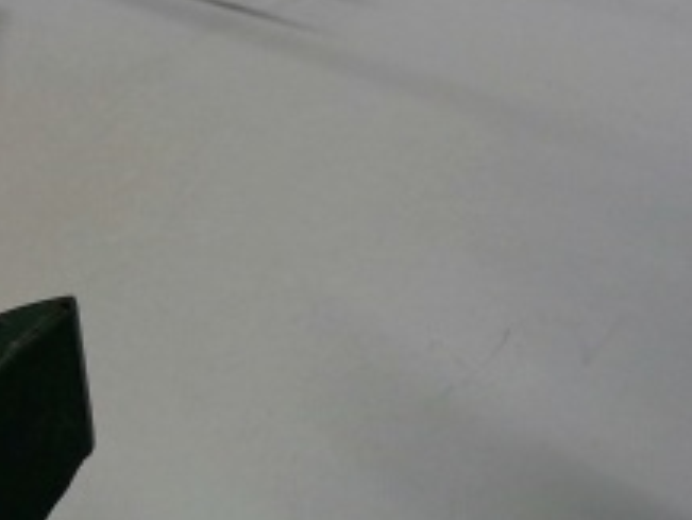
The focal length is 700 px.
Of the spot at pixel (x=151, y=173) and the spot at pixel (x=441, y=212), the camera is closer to the spot at pixel (x=441, y=212).
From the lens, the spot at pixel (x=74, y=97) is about 11 inches away.
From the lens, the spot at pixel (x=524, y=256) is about 7 inches away.
